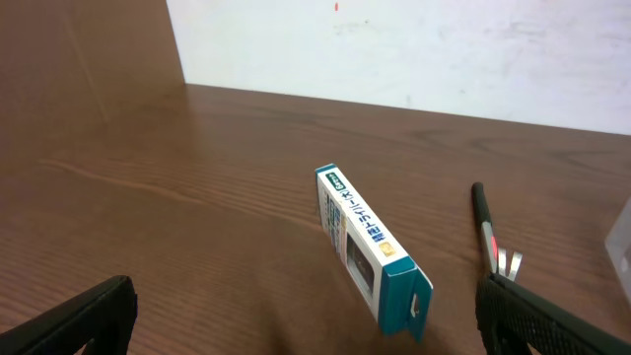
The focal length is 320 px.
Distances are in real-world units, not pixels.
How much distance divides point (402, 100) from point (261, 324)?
474 millimetres

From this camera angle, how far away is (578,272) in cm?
29.5

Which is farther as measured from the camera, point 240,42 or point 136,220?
point 240,42

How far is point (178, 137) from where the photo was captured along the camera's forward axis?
1.702 ft

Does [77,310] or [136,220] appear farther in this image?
[136,220]

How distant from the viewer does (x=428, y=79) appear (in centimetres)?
55.9

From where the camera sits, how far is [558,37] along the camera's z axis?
0.467 metres

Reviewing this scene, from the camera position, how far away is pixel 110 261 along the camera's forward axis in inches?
12.24

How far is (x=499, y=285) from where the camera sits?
8.2cm

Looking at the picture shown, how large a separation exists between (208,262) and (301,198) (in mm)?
129

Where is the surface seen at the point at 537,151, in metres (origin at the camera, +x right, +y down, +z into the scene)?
(0.328, -0.040, 0.472)

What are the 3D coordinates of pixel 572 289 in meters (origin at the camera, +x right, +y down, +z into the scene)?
(0.226, 0.099, 0.280)

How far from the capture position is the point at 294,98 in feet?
2.129

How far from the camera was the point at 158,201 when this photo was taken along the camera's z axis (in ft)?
1.269

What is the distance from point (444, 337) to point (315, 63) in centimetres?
50.7

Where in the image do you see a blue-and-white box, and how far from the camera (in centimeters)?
[370,248], 22.2 centimeters

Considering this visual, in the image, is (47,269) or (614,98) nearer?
(47,269)

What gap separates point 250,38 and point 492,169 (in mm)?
487
